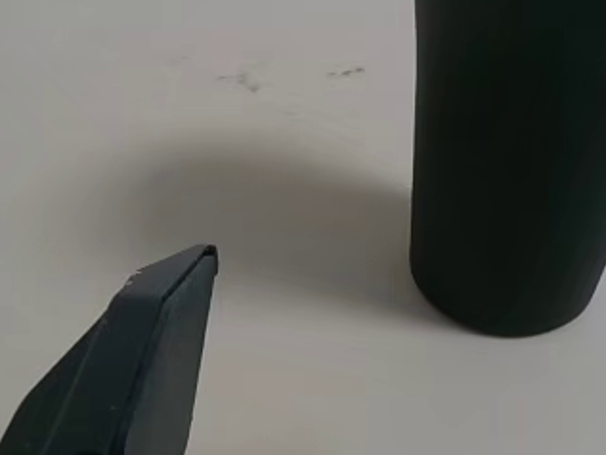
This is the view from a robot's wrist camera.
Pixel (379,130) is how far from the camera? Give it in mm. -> 343 millimeters.
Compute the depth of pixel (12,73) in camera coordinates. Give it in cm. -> 39.6 centimeters.
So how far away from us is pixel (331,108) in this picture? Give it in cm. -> 36.0 centimeters.
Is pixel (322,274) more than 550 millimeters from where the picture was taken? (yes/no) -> No.
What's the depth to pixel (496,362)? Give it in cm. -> 23.8 centimeters.
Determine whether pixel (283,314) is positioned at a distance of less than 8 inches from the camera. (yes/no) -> No.
